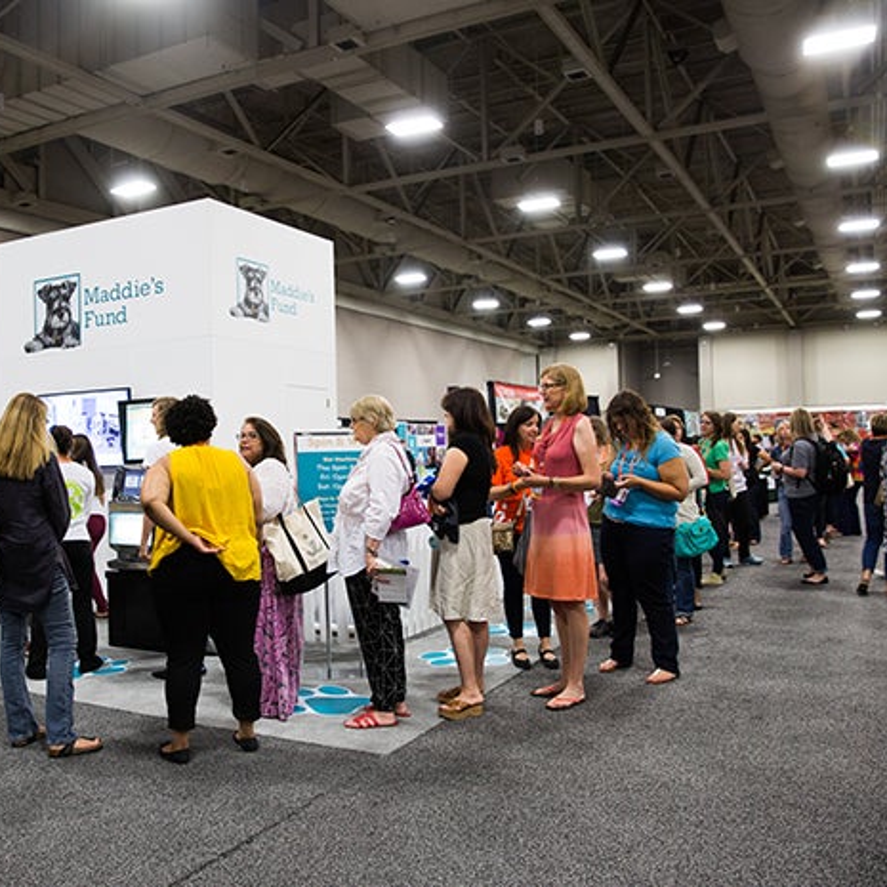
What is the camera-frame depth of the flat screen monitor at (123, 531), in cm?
595.3
